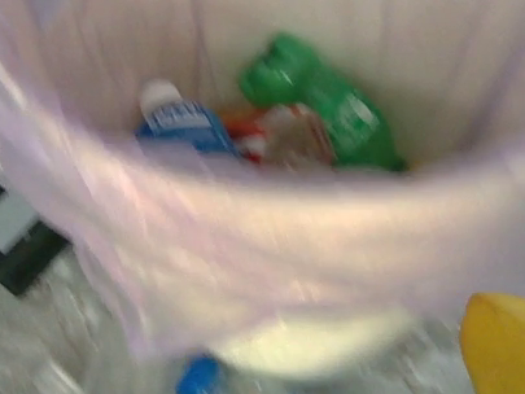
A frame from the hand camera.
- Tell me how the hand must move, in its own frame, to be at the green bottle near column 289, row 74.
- Measured from the fingertips in the tool frame, the green bottle near column 289, row 74 lies 6.0 centimetres to the right, 5.1 centimetres down and 28.9 centimetres forward.
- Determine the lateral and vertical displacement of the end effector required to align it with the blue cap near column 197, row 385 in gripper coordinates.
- Aligning the claw with the blue cap near column 197, row 385 in the gripper frame takes 0.8 centimetres to the left and 21.9 centimetres down.
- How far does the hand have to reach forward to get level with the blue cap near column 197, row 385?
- Around 15.7 centimetres to go.
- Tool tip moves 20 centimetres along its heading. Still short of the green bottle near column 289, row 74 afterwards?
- Yes
